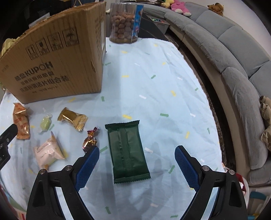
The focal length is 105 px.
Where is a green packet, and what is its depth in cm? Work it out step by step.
Pixel: (127, 150)
Opposite edges: (110, 154), (142, 149)
Size in pixels = √((142 - 110)² + (154 - 149)²) = 32 px
Actual size ≈ 4.7 cm
Distance = focal length × actual size / size in pixels = 105 × 4.7 / 32 = 15.4 cm
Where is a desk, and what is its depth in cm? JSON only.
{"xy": [161, 81], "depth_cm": 21.6}
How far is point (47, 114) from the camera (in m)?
0.15
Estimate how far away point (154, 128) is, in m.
0.17
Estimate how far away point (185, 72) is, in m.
0.24
